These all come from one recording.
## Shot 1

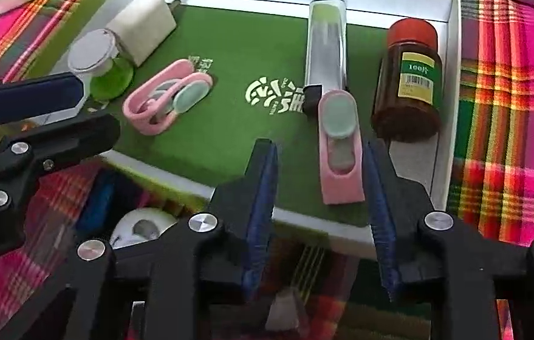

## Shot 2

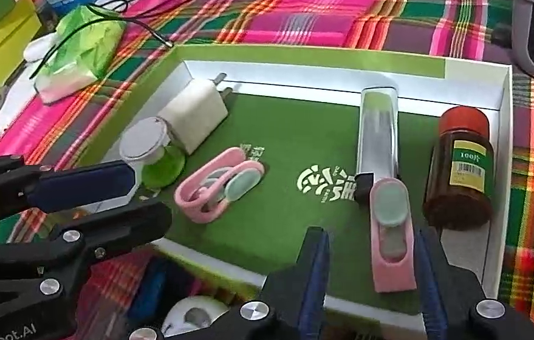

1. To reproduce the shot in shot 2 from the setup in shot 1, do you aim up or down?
up
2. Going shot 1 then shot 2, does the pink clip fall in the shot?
yes
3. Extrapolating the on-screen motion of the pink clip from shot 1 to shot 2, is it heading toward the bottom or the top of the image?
the bottom
